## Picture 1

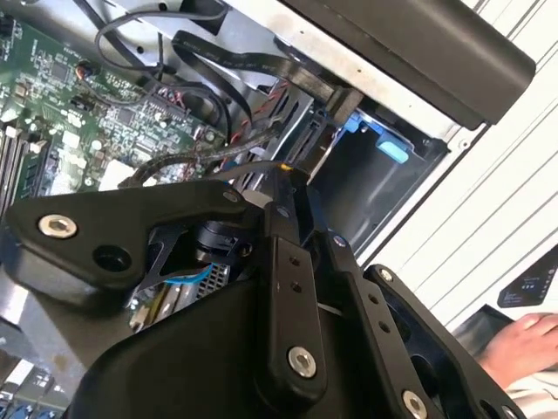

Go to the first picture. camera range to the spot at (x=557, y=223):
37.7cm
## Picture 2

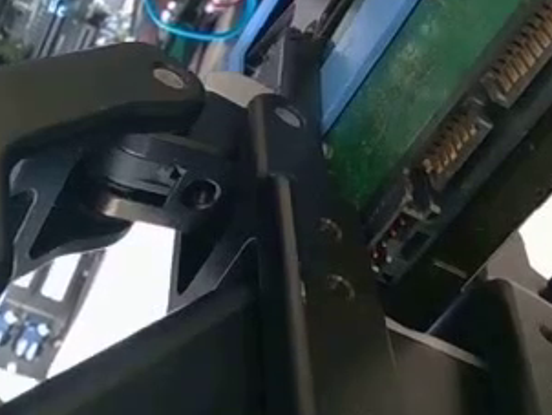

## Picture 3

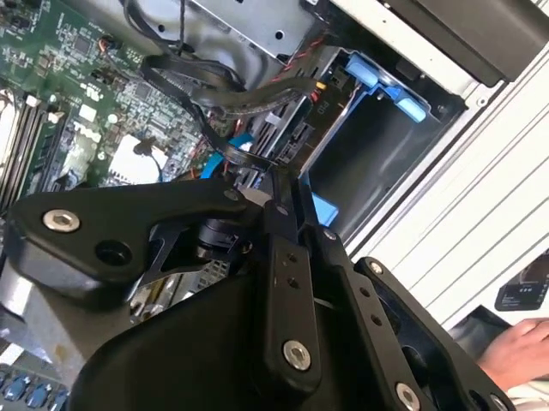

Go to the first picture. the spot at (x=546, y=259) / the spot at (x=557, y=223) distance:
18.5cm
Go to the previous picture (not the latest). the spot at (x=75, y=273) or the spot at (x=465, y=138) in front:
The spot at (x=465, y=138)
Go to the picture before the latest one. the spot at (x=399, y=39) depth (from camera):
12.5cm
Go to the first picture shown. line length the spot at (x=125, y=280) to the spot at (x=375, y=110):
13.6cm
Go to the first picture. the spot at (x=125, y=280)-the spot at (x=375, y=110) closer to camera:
The spot at (x=125, y=280)
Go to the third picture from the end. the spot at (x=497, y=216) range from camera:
37.0cm
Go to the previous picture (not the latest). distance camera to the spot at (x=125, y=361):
7.5cm
